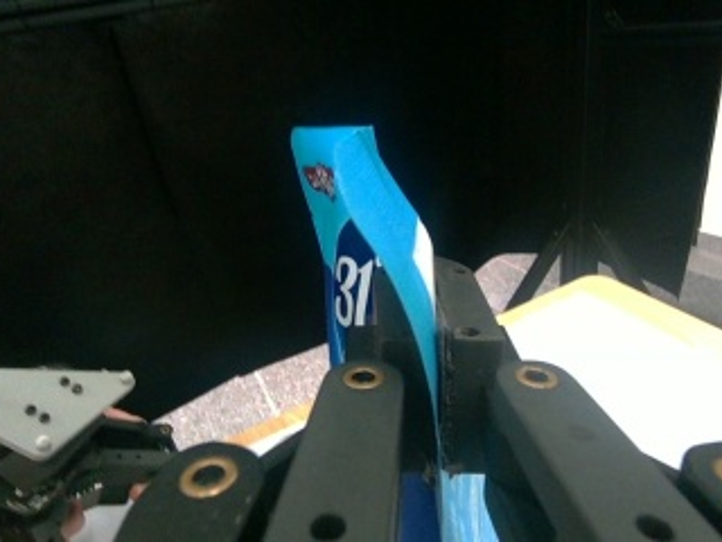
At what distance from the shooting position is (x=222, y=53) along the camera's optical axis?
3.132 feet

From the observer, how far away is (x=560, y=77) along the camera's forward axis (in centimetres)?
124.1

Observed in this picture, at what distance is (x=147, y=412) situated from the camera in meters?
1.184

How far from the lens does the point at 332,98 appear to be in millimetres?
1090

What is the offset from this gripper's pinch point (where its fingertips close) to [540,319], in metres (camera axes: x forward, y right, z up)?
(0.366, 0.165, -0.039)

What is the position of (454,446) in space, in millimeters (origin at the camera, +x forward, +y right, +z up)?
(81, 16, -29)

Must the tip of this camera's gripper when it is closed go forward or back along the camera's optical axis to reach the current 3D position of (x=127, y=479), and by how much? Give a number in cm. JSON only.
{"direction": "forward", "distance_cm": 16.2}

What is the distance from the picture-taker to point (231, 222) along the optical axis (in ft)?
3.607

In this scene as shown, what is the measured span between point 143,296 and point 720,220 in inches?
68.59

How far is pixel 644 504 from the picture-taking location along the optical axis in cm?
4.8

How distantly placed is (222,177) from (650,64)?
101.2 cm

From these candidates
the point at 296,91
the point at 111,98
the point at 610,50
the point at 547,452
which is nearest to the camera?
the point at 547,452

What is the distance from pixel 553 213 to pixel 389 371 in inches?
58.78

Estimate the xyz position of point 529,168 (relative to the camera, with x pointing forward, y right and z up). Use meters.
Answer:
(1.398, 0.486, 0.297)

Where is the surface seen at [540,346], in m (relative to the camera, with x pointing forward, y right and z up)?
(0.442, 0.164, -0.069)

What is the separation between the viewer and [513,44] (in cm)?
124.3

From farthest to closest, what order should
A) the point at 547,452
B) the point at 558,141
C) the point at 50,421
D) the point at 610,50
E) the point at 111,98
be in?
the point at 558,141 → the point at 610,50 → the point at 111,98 → the point at 50,421 → the point at 547,452

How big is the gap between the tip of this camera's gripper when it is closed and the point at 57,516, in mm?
237

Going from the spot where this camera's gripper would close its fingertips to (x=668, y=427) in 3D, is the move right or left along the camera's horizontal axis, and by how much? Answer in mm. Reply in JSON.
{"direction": "right", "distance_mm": 208}

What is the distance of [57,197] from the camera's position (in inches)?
36.30

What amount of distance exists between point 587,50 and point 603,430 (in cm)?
133.5

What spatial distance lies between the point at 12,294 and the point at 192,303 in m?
0.336

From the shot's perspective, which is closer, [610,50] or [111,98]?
[111,98]

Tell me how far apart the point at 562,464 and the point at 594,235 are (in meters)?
1.497

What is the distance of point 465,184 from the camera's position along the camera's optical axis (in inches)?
53.93

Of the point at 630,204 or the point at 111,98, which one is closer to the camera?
the point at 111,98
